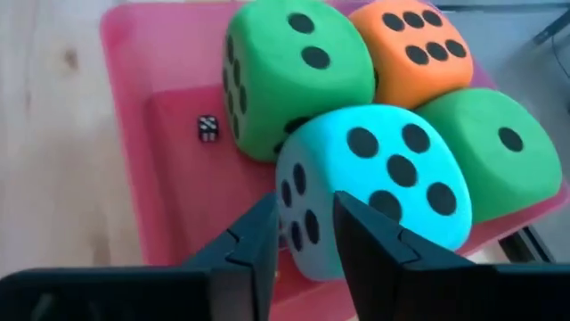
Q: Is the pink tray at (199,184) leftwards compared to the claw? Write 1 for yes and 0 for no.
A: 1
Q: In this picture, how far from the camera is the small black die?
A: Approximately 199 mm.
Q: wrist cam: the small black die above or below the jaws' center line, how far
A: 7 mm up.
Q: how far do I still have to push forward to be even with the pink tray
A: Approximately 79 mm.
